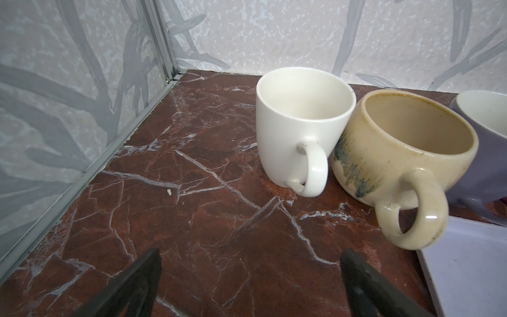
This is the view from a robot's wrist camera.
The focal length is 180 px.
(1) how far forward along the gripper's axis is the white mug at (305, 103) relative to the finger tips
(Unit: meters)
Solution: 0.136 m.
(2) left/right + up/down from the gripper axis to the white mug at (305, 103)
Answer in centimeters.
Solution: Right 6.0 cm / up 5.0 cm.
